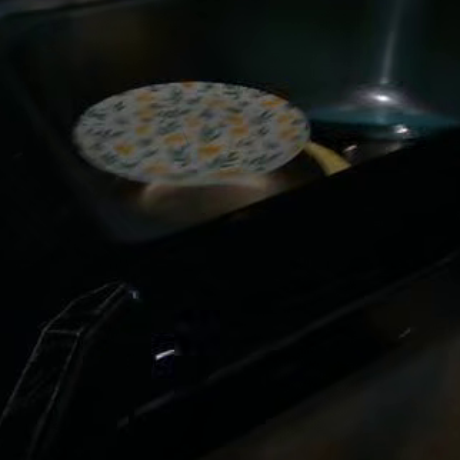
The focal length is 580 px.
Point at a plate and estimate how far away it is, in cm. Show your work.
Location: (177, 133)
Endpoints: (73, 133), (309, 133)
Apparent size = 309 - 73 = 236 px
Actual size ≈ 19.2 cm
Depth = focal length × actual size / apparent size = 580 × 19.2 / 236 = 47.2 cm
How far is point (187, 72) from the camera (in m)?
0.612
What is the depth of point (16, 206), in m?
0.232
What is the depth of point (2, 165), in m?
0.259
